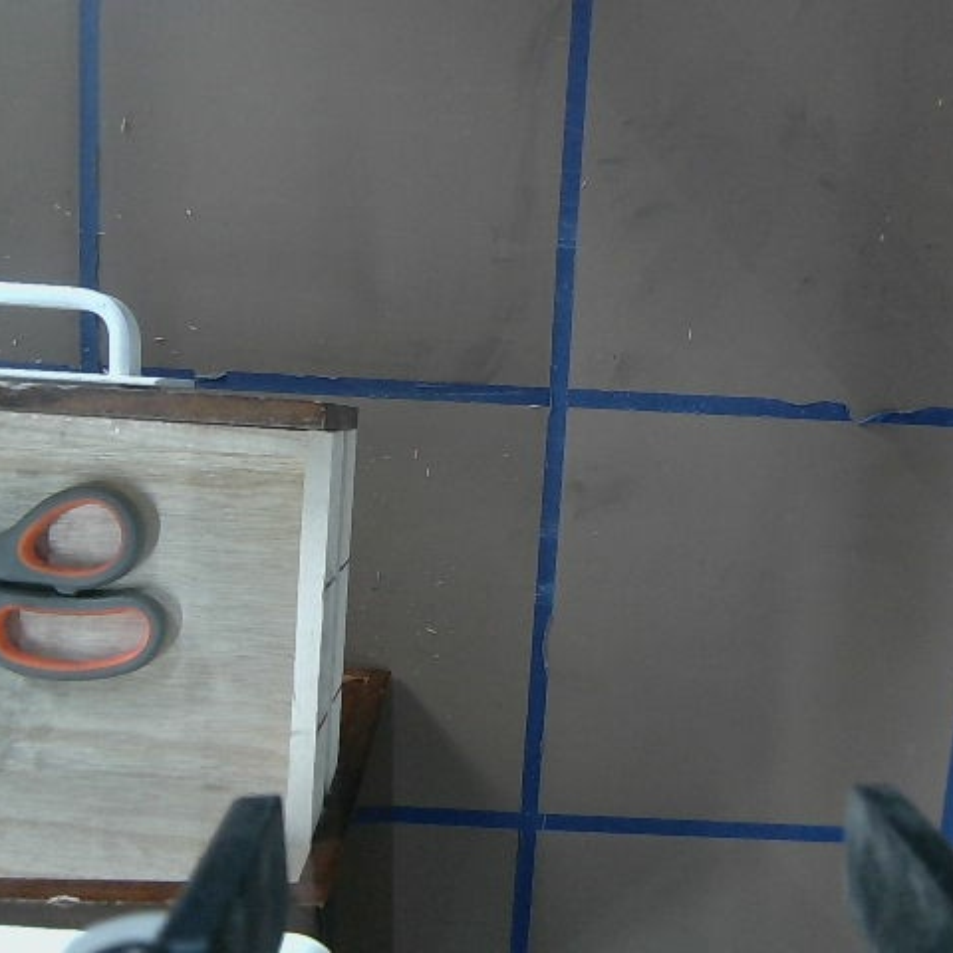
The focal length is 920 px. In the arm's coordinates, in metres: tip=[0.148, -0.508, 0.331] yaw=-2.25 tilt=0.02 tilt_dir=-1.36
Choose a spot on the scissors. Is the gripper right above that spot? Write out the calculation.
Scissors: pixel (20, 584)
Going straight down, the gripper lands at: (511, 532)
Error right in the picture ≈ -0.198 m
Error up in the picture ≈ 0.002 m
Picture right, in the arm's axes = (cos(yaw), sin(yaw)) = (cos(-2.25), sin(-2.25)) = (-0.628, -0.778)
Picture up, in the arm's axes = (-sin(yaw), cos(yaw)) = (0.778, -0.628)
Move = error right × picture right + error up × picture up = -0.198 × (-0.628, -0.778) + 0.002 × (0.778, -0.628) = (0.126, 0.153) m
Goal = tip + move = (0.148, -0.508) + (0.126, 0.153) = (0.274, -0.355) m
Length of the move = √(0.126² + 0.153²) = 0.198 m
Lined up (within 0.02 m)? 0.198 ≥ 0.02, so no
